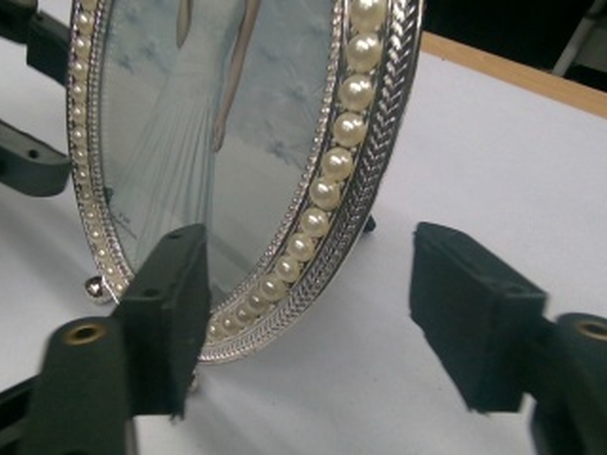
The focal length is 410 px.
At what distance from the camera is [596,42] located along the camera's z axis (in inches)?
52.91

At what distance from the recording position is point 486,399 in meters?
0.074

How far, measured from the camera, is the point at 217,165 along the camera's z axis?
12.6 centimetres

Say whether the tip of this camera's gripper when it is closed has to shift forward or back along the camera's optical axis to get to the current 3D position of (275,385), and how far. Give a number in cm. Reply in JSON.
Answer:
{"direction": "forward", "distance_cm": 4.1}

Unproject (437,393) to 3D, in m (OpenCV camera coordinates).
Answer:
(0.051, 0.063, 0.160)

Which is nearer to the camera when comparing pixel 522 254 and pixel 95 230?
pixel 95 230

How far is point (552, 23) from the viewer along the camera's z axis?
1.388 meters

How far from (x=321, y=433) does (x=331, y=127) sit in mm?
109

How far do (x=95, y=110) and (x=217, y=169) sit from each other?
2.32 inches

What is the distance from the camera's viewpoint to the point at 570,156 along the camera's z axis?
11.12 inches

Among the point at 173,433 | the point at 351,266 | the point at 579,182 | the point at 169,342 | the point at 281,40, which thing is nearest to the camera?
the point at 169,342

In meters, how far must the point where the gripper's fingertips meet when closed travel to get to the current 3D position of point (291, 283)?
0.010

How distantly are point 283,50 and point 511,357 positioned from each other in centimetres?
8.8

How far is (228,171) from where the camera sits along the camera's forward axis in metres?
0.124

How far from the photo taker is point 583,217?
9.54 inches

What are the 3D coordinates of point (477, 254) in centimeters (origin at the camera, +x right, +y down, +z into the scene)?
(3.4, 0.5, 8.4)

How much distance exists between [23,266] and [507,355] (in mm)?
191

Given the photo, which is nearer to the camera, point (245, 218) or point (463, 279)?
point (463, 279)

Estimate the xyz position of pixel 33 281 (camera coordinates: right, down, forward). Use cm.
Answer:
(-11.9, 2.4, 17.1)

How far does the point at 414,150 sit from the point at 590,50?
1.468 metres

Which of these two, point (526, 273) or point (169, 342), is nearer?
point (169, 342)

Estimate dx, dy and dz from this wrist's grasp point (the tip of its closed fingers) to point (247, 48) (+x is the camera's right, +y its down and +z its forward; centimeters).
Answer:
(-1.6, -5.9, 0.2)

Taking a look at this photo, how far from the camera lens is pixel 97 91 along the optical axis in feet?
0.474

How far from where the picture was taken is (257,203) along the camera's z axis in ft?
0.391

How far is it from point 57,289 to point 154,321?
5.31 inches

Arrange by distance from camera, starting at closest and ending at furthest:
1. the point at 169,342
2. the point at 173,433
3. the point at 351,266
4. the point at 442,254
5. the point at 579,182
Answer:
the point at 169,342
the point at 442,254
the point at 173,433
the point at 351,266
the point at 579,182

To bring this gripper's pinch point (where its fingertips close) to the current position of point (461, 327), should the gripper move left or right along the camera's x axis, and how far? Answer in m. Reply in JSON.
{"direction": "right", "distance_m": 0.029}
